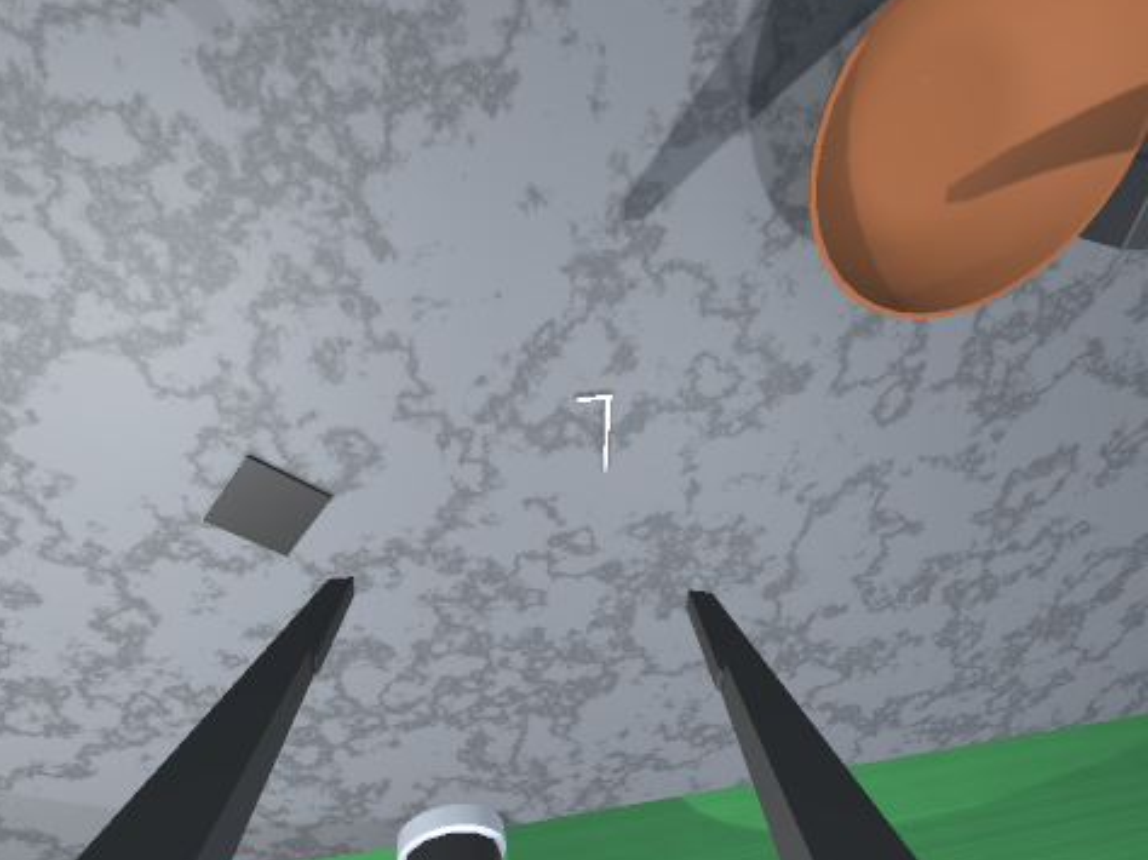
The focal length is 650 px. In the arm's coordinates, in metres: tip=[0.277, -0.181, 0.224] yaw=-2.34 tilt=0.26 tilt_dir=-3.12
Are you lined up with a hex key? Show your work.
Hex key: pixel (606, 420)
Spot straight below the gripper: (464, 345)
Offset right in the image ≈ 0.076 m
Offset up in the image ≈ -0.046 m
Image right, in the arm's axes = (cos(yaw), sin(yaw)) = (cos(-2.34), sin(-2.34)) = (-0.696, -0.718)
Image up, in the arm's axes = (-sin(yaw), cos(yaw)) = (0.718, -0.696)
Move = offset right × image right + offset up × image up = 0.076 × (-0.696, -0.718) + (-0.046) × (0.718, -0.696) = (-0.086, -0.023) m
New position = tip + move = (0.277, -0.181) + (-0.086, -0.023) = (0.191, -0.204) m
Distance to move = √((-0.086)² + (-0.023)²) = 0.089 m
Lined up (within 0.02 m)? 0.089 ≥ 0.02, so no
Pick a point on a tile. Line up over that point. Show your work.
Tile: pixel (267, 507)
Spot straight below the gripper: (464, 345)
Offset right in the image ≈ -0.108 m
Offset up in the image ≈ -0.088 m
Image right, in the arm's axes = (cos(yaw), sin(yaw)) = (cos(-2.34), sin(-2.34)) = (-0.696, -0.718)
Image up, in the arm's axes = (-sin(yaw), cos(yaw)) = (0.718, -0.696)
Move = offset right × image right + offset up × image up = -0.108 × (-0.696, -0.718) + (-0.088) × (0.718, -0.696) = (0.012, 0.139) m
New position = tip + move = (0.277, -0.181) + (0.012, 0.139) = (0.289, -0.042) m
Distance to move = √(0.012² + 0.139²) = 0.140 m
Already lined up (within 0.02 m)? 0.140 ≥ 0.02, so no
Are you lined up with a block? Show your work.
Block: pixel (1124, 211)
Spot straight below the gripper: (464, 345)
Offset right in the image ≈ 0.315 m
Offset up in the image ≈ 0.070 m
Image right, in the arm's axes = (cos(yaw), sin(yaw)) = (cos(-2.34), sin(-2.34)) = (-0.696, -0.718)
Image up, in the arm's axes = (-sin(yaw), cos(yaw)) = (0.718, -0.696)
Move = offset right × image right + offset up × image up = 0.315 × (-0.696, -0.718) + 0.070 × (0.718, -0.696) = (-0.169, -0.275) m
New position = tip + move = (0.277, -0.181) + (-0.169, -0.275) = (0.108, -0.456) m
Distance to move = √((-0.169)² + (-0.275)²) = 0.323 m
Lined up (within 0.02 m)? 0.323 ≥ 0.02, so no
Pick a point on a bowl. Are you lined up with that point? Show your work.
Bowl: pixel (974, 139)
Spot straight below the gripper: (464, 345)
Offset right in the image ≈ 0.243 m
Offset up in the image ≈ 0.097 m
Image right, in the arm's axes = (cos(yaw), sin(yaw)) = (cos(-2.34), sin(-2.34)) = (-0.696, -0.718)
Image up, in the arm's axes = (-sin(yaw), cos(yaw)) = (0.718, -0.696)
Move = offset right × image right + offset up × image up = 0.243 × (-0.696, -0.718) + 0.097 × (0.718, -0.696) = (-0.099, -0.242) m
New position = tip + move = (0.277, -0.181) + (-0.099, -0.242) = (0.178, -0.423) m
Distance to move = √((-0.099)² + (-0.242)²) = 0.261 m
Lined up (within 0.02 m)? 0.261 ≥ 0.02, so no
